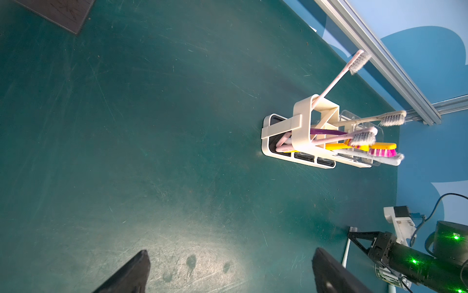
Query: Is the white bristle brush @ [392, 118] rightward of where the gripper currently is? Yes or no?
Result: yes
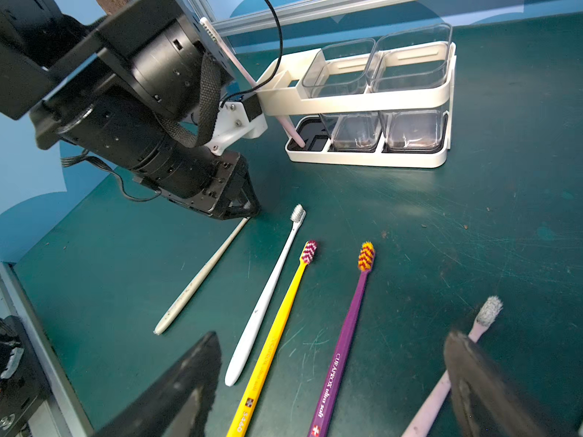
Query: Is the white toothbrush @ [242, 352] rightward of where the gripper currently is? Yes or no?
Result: no
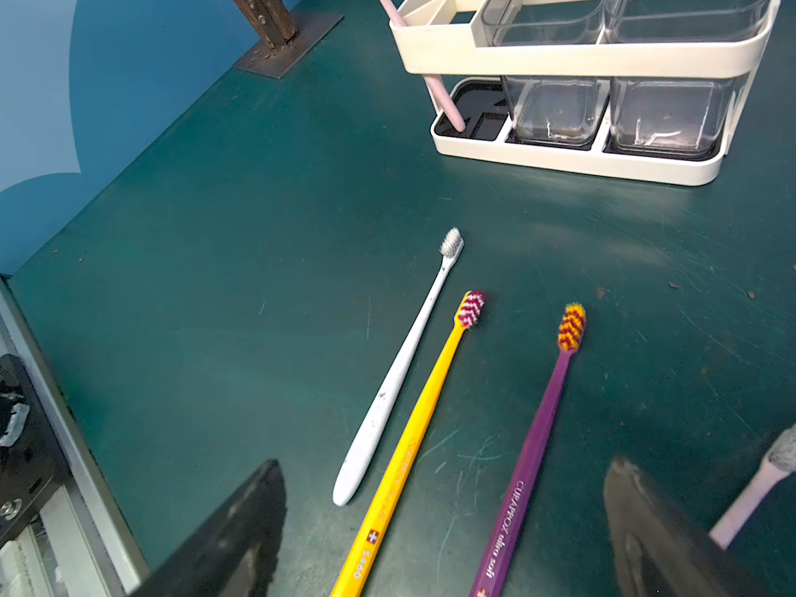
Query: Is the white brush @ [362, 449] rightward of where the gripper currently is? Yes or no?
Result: no
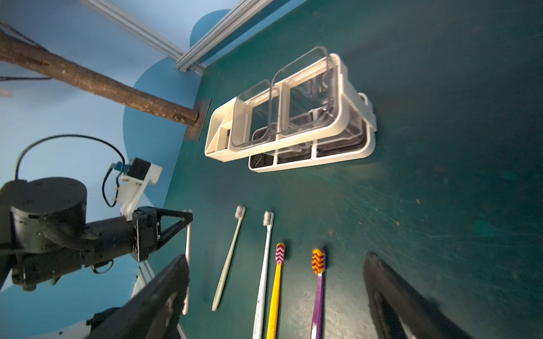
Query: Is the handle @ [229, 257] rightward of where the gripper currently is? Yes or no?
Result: no
